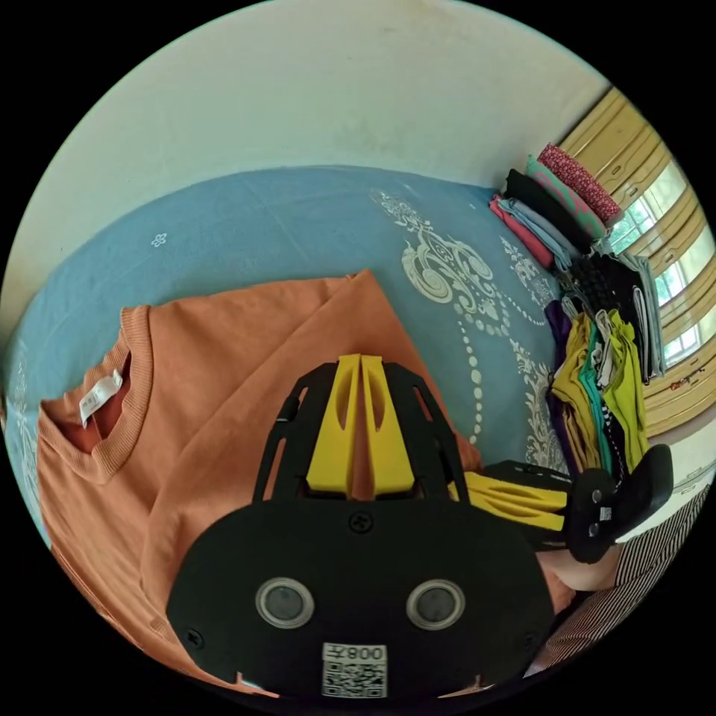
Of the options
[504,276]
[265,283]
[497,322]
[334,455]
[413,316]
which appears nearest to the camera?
[334,455]

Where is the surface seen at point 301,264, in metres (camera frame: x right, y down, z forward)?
(-0.072, -0.122, 0.231)

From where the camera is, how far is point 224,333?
0.169 metres

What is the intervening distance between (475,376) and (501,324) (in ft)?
0.497

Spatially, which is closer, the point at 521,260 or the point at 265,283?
the point at 265,283

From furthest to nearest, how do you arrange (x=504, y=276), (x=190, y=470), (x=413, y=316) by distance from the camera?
1. (x=504, y=276)
2. (x=413, y=316)
3. (x=190, y=470)

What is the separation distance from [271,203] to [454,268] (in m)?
0.333

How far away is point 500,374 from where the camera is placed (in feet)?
0.947

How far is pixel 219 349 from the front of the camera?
0.538ft

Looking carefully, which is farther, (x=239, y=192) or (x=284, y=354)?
(x=239, y=192)

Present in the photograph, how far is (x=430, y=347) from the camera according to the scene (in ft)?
0.836

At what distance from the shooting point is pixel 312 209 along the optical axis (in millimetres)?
273

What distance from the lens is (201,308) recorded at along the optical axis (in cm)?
15.9

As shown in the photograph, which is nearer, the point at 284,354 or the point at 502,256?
the point at 284,354

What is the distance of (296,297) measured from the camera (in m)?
0.201

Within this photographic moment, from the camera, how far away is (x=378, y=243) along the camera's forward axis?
0.953 feet

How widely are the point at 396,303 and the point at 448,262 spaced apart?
0.182 m

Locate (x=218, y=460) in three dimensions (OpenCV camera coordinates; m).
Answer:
(-0.116, 0.077, 0.137)

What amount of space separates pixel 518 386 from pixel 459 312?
0.167 metres

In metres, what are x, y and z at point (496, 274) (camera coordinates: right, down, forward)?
(0.315, -0.213, 0.403)

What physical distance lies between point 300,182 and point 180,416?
419mm

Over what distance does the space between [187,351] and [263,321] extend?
0.078 meters

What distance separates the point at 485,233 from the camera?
1.583 feet
